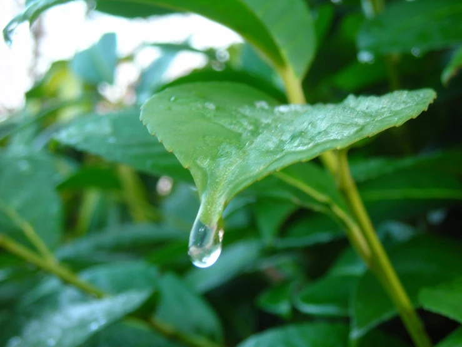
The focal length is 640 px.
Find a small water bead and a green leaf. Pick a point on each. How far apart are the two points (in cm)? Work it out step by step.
Small water bead: at (204, 243), depth ≈ 9.2 cm
Green leaf: at (258, 133), depth ≈ 10.1 cm
Offset in the image plane ≈ 1.8 cm
Depth offset = 10.1 - 9.2 = 0.9 cm
Total distance = √(offset in the image plane² + depth offset²) = √(1.8² + 0.9²) = 2.0 cm
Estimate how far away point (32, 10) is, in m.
0.123
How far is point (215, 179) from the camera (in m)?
0.087
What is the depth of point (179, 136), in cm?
9.6
